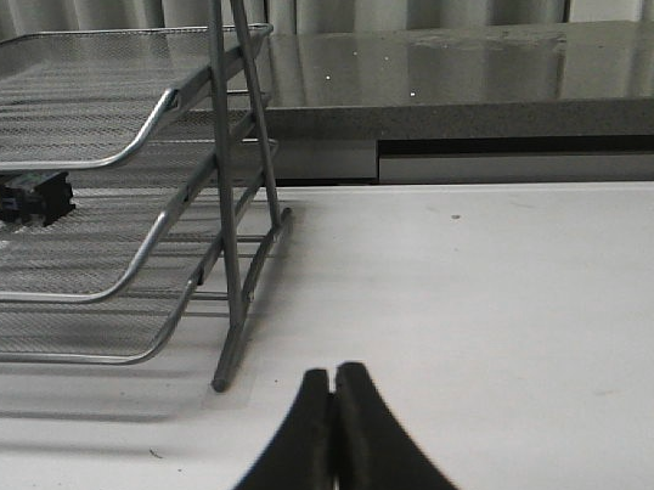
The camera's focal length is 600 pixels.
<question>How far does the camera sit from the spot at pixel [630, 15], in inches?</question>
<answer>44.3 inches from the camera.</answer>
<question>I'd like to know which is nearer the camera: the spot at pixel [452, 28] or the spot at pixel [528, 221].</question>
<answer>The spot at pixel [528, 221], it seems.</answer>
<question>Next: depth of the spot at pixel [523, 248] minus depth of the spot at pixel [614, 294]. Give it in inches.</question>
<answer>That's about 2.8 inches.</answer>
<question>Of the spot at pixel [624, 162] and the spot at pixel [554, 258], is the latter farther from the camera?</question>
<answer>no</answer>
